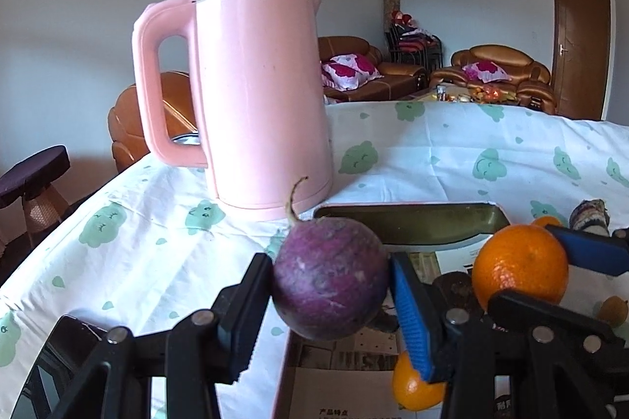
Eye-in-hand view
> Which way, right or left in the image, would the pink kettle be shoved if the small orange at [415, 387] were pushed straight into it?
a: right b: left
b
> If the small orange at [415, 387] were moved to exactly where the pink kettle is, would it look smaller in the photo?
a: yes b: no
a
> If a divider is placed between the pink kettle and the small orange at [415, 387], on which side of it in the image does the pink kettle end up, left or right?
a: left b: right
a
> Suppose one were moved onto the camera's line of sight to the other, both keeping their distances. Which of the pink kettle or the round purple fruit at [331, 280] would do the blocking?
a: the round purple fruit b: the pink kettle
a
